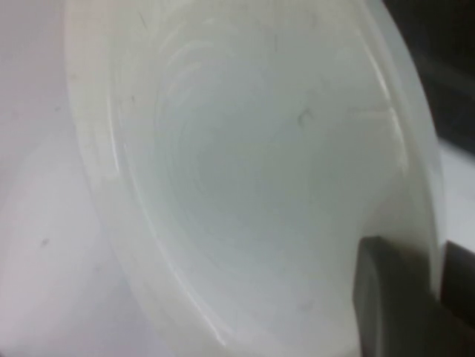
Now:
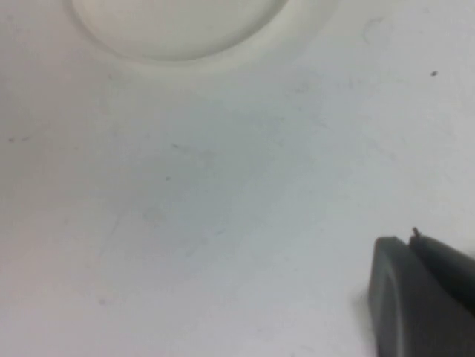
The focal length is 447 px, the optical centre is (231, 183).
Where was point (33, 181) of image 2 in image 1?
out of view
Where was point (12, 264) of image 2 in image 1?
out of view
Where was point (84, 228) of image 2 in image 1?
out of view
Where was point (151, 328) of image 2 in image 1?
out of view
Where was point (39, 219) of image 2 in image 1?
out of view
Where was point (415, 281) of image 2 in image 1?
on the gripper
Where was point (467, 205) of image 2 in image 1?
out of view
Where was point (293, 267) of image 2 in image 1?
out of view
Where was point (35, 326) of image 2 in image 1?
out of view
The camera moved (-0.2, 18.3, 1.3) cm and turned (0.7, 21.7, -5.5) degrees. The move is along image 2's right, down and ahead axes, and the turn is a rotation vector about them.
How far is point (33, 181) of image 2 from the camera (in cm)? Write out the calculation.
Same point in image 1: out of view, so can't triangulate
Depth by eye ≈ 33.2 cm
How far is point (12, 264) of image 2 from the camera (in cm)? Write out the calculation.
Same point in image 1: out of view, so can't triangulate
Depth by eye ≈ 31.6 cm
